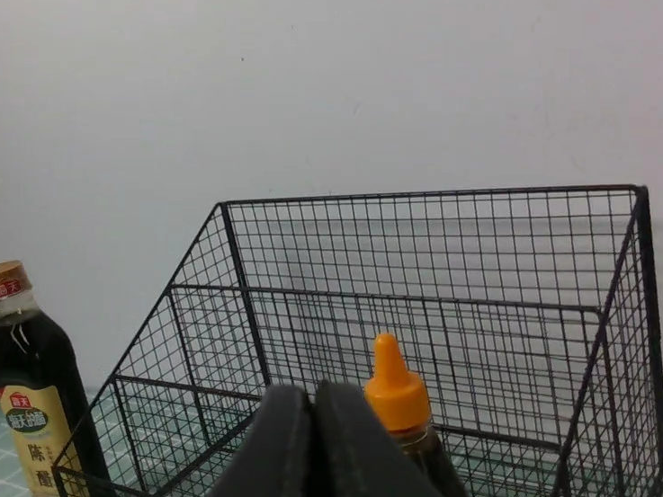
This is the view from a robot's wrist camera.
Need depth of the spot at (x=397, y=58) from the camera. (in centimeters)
61.7

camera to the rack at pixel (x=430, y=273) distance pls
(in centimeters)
67.6

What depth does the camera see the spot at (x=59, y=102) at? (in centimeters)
83.2

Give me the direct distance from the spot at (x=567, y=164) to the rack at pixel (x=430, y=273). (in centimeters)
14.8

